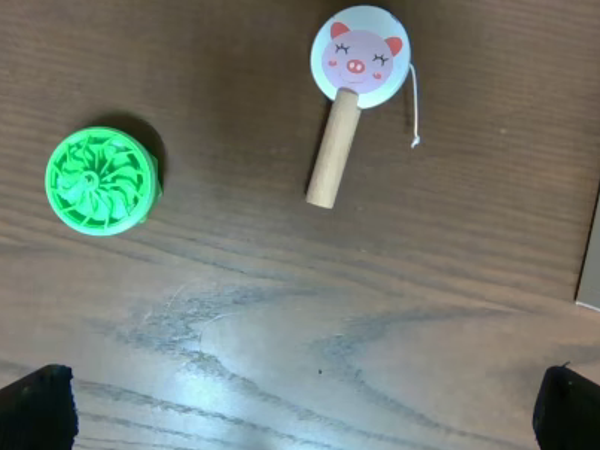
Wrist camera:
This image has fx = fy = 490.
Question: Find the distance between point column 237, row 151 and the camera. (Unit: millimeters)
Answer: Somewhere near 255 millimeters.

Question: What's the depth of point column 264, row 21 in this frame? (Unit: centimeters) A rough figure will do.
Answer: The depth is 25 centimeters.

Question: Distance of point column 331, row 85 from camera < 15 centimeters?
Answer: Nope

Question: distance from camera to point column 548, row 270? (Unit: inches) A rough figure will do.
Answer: It's about 11 inches away.

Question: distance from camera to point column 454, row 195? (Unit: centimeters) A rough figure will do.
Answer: The depth is 26 centimeters.

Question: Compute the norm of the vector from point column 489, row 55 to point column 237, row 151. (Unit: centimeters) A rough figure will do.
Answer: 15 centimeters

